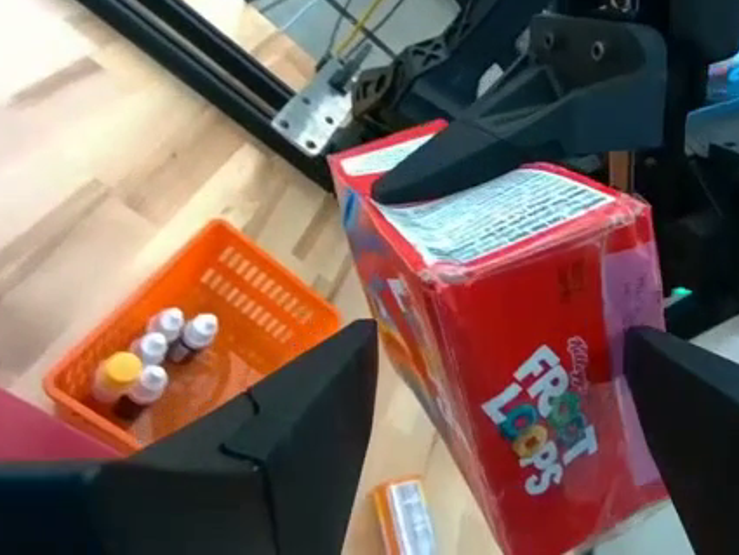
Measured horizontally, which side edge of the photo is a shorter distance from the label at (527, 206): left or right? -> right
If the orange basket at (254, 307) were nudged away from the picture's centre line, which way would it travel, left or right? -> left
